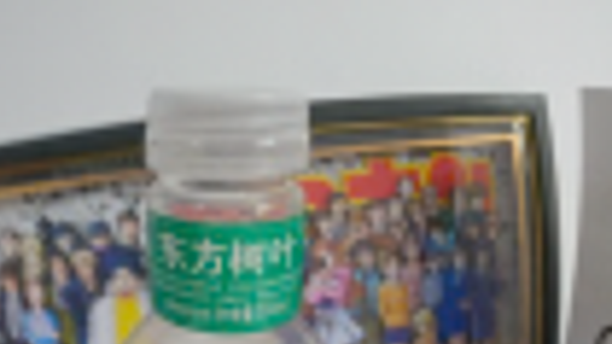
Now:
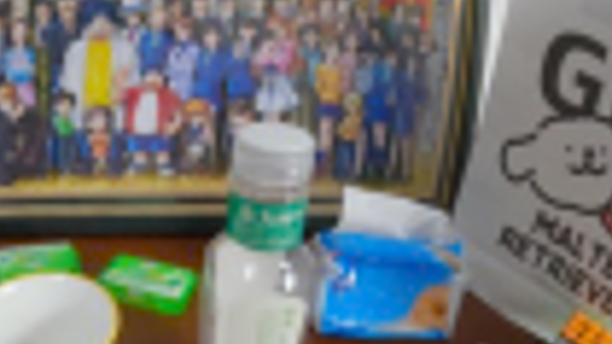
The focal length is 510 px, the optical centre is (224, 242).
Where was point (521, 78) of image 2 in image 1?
[610, 254]
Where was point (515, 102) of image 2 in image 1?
[607, 282]
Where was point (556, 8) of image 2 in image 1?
out of view
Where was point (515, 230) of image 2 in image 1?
out of view
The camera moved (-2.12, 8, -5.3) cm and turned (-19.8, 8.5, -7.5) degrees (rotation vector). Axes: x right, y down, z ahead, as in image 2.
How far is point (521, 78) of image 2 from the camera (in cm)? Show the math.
In image 1: (610, 254)
Lens distortion: too large to triangulate
Depth ≈ 37.7 cm
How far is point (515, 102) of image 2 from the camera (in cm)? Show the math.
In image 1: (607, 282)
Lens distortion: too large to triangulate
Depth ≈ 39.1 cm
